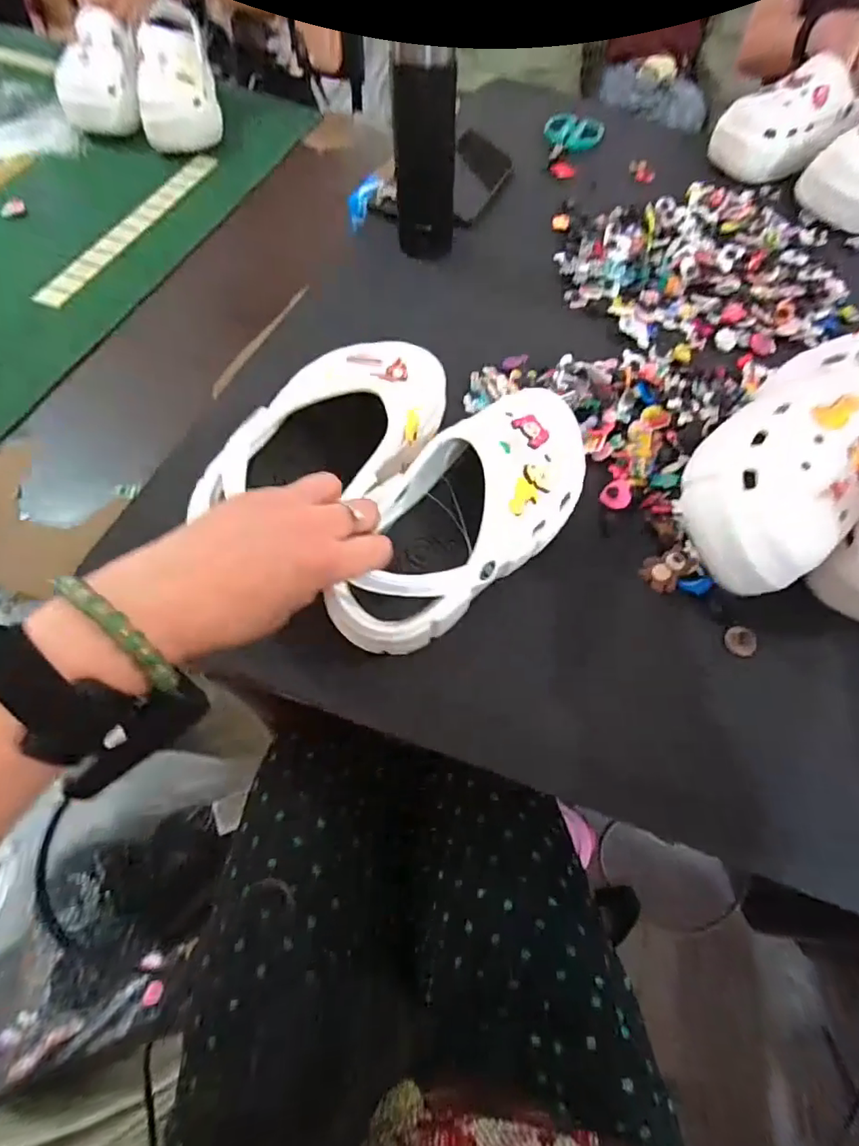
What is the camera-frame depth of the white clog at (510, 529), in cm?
39.6
